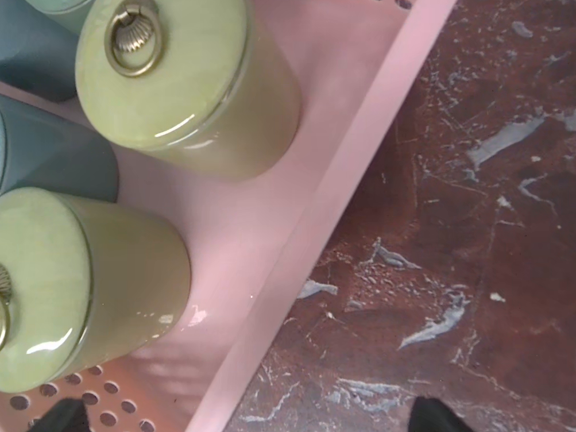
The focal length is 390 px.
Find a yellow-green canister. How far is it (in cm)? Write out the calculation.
Pixel: (21, 293)
Endpoints: (32, 187), (96, 364)
Span in the image = √((96 - 32)² + (364 - 187)²) = 188 px
Real span ≈ 7.7 cm
Depth = focal length · real span / span in the image = 390 · 7.7 / 188 = 16.0 cm
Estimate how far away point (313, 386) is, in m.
0.197
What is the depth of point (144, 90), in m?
0.144
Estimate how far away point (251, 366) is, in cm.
12.9
